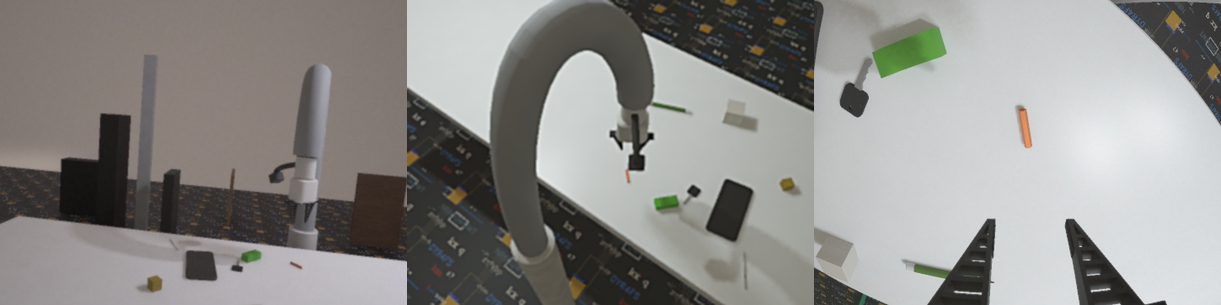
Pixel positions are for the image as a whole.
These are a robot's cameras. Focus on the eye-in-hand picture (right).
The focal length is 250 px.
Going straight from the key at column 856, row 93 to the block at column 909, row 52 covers 0.071 meters.
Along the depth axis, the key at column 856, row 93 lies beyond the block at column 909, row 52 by 0.026 meters.
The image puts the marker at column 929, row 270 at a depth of 0.303 meters.
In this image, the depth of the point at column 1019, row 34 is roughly 0.172 meters.
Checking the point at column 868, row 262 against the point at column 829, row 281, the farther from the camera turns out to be the point at column 829, row 281.
